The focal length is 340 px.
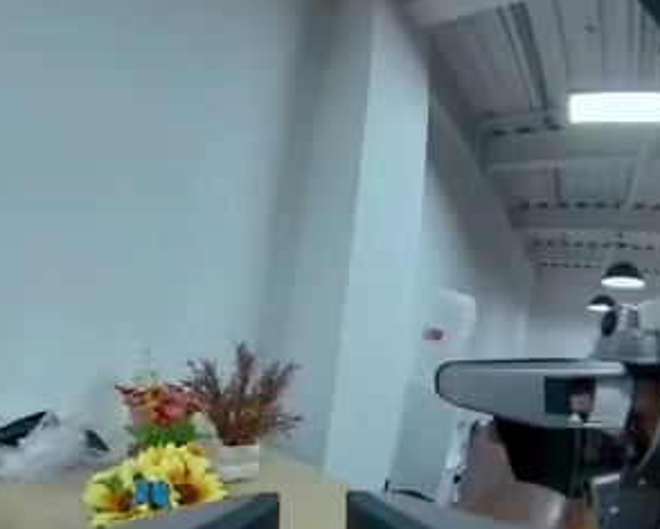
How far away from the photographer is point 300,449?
1.13 m

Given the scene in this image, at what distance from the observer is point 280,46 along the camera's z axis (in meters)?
1.28

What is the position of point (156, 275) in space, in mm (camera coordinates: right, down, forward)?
(-482, 19, 887)

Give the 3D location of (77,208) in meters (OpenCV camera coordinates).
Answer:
(-0.609, -0.161, 0.724)

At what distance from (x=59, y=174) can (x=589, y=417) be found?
39.08 inches

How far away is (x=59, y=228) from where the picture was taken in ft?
2.25

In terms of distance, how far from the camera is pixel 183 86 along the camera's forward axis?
3.143 feet

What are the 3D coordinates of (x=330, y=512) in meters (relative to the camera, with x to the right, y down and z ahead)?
(0.004, 0.438, 0.501)

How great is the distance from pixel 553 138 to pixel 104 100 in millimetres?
3299

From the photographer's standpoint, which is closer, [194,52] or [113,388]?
[113,388]

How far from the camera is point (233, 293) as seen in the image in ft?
3.59

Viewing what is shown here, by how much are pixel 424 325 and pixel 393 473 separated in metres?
0.82

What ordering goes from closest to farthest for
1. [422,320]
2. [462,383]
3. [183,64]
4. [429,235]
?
[462,383] → [183,64] → [422,320] → [429,235]

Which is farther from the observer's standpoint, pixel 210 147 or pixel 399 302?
pixel 399 302

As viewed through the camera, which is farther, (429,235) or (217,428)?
(429,235)

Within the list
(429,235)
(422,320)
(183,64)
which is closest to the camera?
(183,64)

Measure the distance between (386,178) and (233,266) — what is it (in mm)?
722

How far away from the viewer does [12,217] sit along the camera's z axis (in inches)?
23.54

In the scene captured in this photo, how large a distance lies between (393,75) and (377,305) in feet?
3.41

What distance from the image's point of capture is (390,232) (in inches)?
55.80

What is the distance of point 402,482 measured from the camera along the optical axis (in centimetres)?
154.4

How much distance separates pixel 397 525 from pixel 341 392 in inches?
44.80

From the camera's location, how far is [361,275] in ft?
4.13
